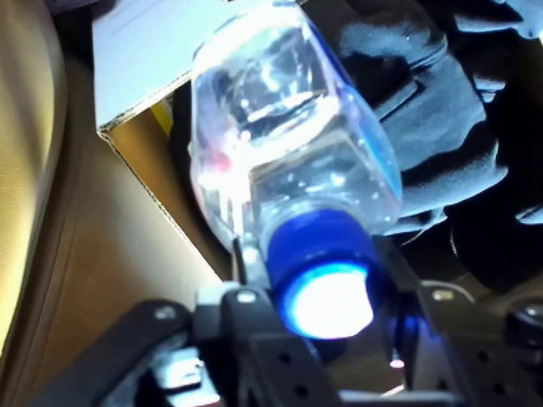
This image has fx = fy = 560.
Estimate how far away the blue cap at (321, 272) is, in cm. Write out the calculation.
Physical size ≈ 3.6 cm
Opposite edges: (321, 210), (321, 337)
Apparent size = 337 - 210 = 127 px
Distance from the camera = focal length * physical size / apparent size = 560 * 3.6 / 127 = 15.9 cm
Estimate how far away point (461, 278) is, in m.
0.56
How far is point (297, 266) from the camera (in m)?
0.14
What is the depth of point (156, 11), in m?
0.41
